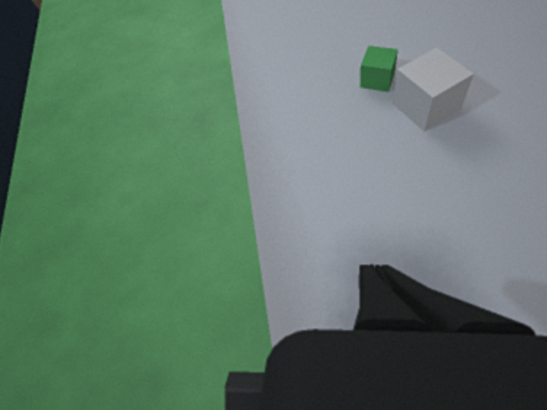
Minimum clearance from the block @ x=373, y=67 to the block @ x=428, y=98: 14 mm
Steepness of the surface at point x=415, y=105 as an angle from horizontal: 90 deg
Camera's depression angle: 59 deg
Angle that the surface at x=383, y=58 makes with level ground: 0 deg
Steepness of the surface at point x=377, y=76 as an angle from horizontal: 90 deg
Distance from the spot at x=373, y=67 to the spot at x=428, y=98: 62 mm
